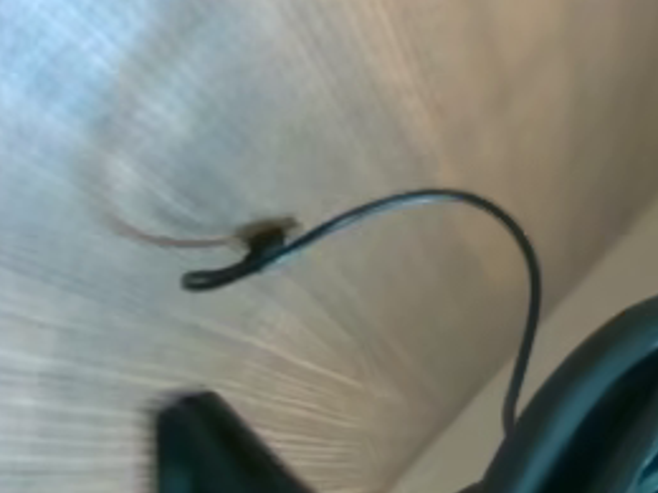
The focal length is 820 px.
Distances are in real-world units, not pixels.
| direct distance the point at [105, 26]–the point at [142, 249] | 3.6 inches |
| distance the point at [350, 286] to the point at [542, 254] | 12.3 inches |
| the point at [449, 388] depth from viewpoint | 31.0 inches |
